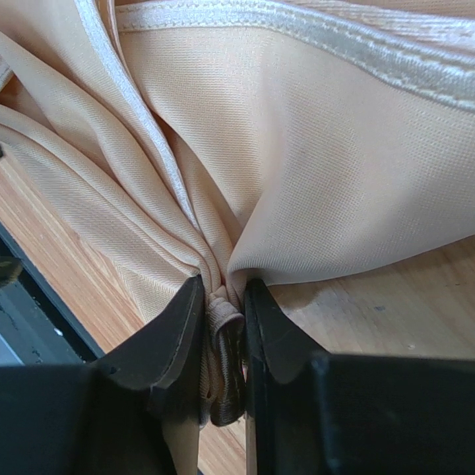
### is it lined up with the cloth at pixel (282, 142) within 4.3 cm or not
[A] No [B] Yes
A

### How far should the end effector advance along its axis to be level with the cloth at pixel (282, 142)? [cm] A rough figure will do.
1 cm

